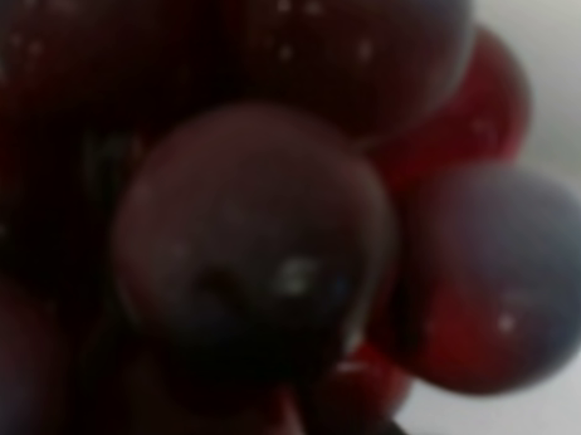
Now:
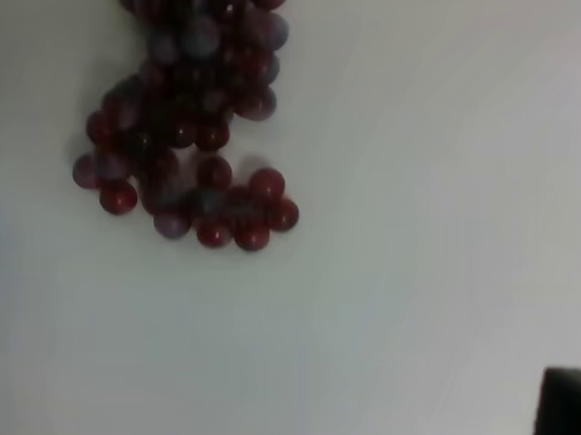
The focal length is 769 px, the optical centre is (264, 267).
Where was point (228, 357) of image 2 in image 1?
out of view
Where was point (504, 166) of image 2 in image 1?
out of view
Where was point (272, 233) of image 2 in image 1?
out of view
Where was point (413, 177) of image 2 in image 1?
out of view
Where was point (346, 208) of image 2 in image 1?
out of view
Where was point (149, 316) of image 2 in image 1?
out of view
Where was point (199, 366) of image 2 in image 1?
out of view
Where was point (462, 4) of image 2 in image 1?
out of view
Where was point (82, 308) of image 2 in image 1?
out of view
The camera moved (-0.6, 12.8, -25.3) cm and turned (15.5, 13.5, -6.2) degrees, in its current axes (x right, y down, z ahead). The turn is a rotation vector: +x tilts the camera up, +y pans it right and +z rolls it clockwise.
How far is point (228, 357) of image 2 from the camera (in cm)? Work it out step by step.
Match in image 1: out of view, so can't triangulate
Depth ≈ 39.9 cm
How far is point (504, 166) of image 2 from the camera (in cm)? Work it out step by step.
Match in image 1: out of view, so can't triangulate
Depth ≈ 39.1 cm
